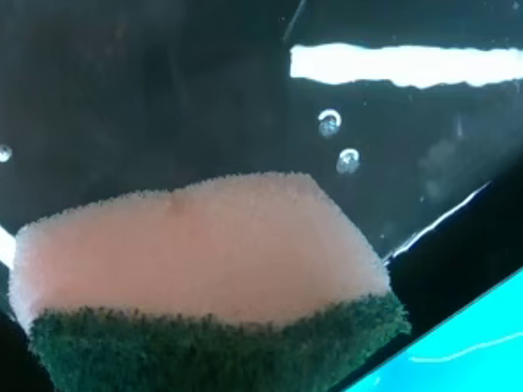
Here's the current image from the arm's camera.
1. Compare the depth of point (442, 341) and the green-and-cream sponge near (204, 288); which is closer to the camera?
green-and-cream sponge near (204, 288)
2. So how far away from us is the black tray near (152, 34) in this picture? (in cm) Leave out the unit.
19.1
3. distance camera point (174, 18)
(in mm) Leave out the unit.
190
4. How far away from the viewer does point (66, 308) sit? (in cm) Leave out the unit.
6.5
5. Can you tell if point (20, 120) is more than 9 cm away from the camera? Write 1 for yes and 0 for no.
1
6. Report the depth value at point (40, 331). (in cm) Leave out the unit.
6.4
